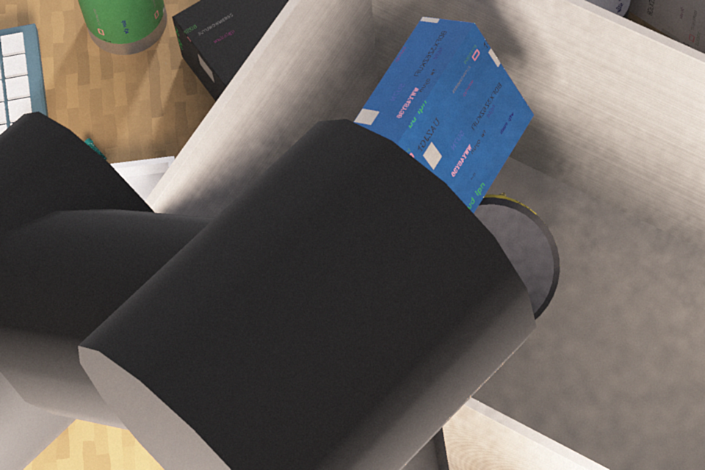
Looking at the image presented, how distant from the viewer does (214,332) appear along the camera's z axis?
514mm

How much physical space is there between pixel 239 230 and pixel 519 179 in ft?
2.514

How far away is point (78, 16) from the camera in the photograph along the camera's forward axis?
1.375 meters

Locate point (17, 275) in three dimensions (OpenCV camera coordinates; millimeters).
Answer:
(-110, 13, 608)

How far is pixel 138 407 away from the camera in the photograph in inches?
21.36

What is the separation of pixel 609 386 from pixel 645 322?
5.3 cm

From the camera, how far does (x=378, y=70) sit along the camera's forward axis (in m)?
1.296

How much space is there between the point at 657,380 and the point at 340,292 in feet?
2.389

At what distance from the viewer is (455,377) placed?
0.539 metres

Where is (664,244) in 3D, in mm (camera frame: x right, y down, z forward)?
(213, 7, 1258)

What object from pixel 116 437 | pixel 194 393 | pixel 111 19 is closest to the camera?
pixel 194 393

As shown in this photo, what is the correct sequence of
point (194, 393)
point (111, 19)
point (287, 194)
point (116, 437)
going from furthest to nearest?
point (111, 19)
point (116, 437)
point (287, 194)
point (194, 393)

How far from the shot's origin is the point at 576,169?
1.258 metres

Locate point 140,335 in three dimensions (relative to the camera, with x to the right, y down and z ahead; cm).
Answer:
(-6.0, 2.8, 52.2)

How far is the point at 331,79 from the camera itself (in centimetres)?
122.0

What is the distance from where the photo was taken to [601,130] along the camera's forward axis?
1197 millimetres

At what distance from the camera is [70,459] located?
1214mm

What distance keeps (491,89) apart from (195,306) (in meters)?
0.591

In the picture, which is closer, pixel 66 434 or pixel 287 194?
pixel 287 194

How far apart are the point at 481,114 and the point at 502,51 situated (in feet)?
0.360

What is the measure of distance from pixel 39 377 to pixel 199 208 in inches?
20.18

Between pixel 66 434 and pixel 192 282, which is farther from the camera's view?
pixel 66 434
